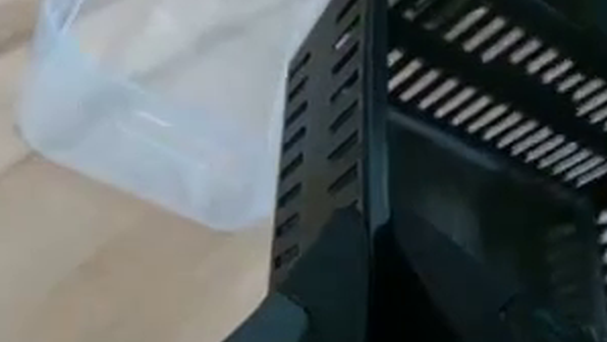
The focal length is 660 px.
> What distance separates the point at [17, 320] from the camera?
Around 24.9 cm.
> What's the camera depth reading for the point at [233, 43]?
Around 36.9 cm.
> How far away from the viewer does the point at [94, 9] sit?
Around 32.7 cm.
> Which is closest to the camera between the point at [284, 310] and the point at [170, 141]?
The point at [284, 310].
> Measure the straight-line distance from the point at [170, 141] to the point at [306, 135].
Around 19.1 cm.
